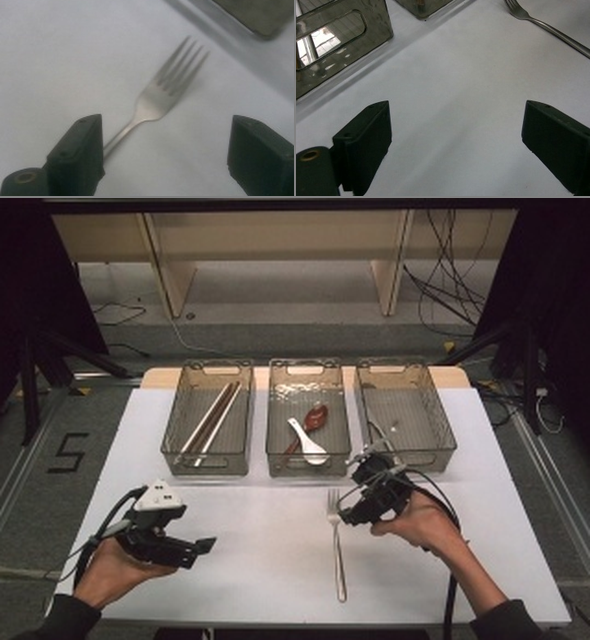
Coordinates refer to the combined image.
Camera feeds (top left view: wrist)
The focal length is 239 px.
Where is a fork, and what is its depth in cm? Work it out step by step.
Position in the image: (170, 87)
Edges: (142, 90), (168, 111)
Size in pixels = √((168 - 142)² + (111 - 90)²) = 33 px
Physical size ≈ 2.4 cm
Depth = focal length × physical size / size in pixels = 239 × 2.4 / 33 = 17.4 cm
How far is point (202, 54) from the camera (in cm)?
17.4
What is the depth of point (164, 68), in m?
0.175
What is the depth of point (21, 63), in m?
0.188
